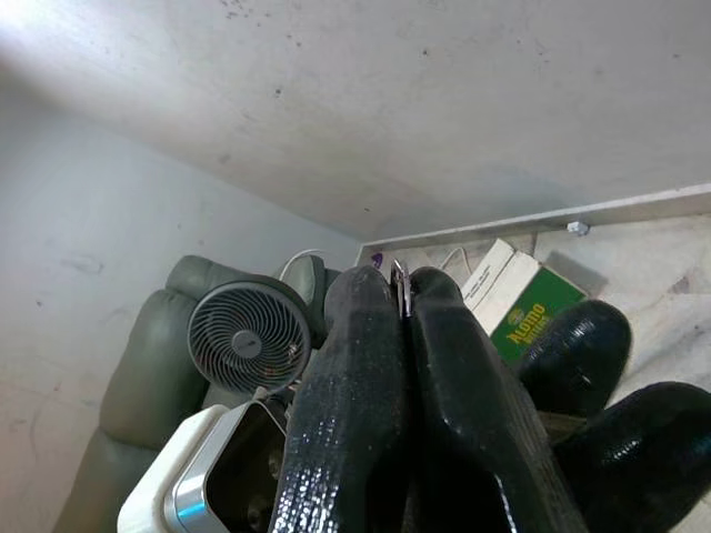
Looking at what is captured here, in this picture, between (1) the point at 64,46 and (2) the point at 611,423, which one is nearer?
(2) the point at 611,423

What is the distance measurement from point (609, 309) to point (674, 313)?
995mm

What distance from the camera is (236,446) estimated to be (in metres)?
0.14

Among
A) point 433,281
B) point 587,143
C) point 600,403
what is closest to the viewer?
point 433,281

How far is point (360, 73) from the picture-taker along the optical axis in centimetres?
93.0

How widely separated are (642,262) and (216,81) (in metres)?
1.13

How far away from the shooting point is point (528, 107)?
847 mm

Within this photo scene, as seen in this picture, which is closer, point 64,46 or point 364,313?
point 364,313

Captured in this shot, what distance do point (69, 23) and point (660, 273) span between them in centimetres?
154.6

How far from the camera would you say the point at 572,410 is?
5.24 inches

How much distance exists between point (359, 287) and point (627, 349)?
8.0cm

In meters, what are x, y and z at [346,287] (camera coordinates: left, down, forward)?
(0.002, 0.005, 0.092)

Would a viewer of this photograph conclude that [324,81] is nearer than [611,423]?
No

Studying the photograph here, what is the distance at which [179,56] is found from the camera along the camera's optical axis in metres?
1.12

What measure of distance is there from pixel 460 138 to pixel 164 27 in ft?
2.35

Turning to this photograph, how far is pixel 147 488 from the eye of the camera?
4.95 inches

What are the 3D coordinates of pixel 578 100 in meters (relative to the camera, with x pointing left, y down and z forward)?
(-0.391, -0.290, 0.791)

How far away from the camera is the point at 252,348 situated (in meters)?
0.96

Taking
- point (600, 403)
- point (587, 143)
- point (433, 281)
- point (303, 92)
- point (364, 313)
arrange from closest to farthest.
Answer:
point (364, 313) < point (433, 281) < point (600, 403) < point (587, 143) < point (303, 92)

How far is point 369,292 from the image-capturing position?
8.2cm

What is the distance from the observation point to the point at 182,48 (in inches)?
42.18

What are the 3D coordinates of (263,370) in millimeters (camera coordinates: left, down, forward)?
(201, 229, 981)

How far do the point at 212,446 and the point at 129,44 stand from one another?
4.301ft
